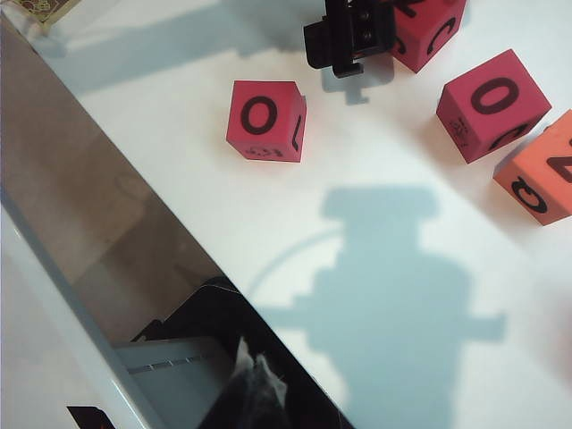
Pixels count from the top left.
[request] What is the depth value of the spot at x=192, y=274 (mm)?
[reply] The spot at x=192, y=274 sits about 1151 millimetres away.
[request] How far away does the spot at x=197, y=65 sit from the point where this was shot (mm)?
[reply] Roughly 395 millimetres from the viewpoint.
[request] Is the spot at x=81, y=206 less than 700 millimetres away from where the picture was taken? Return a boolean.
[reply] False
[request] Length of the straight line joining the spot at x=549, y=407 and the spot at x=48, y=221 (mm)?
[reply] About 1383 millimetres apart.
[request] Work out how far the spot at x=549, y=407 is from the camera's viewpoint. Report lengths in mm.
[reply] About 285 millimetres from the camera.
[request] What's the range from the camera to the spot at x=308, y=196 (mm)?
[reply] It's about 349 millimetres away.
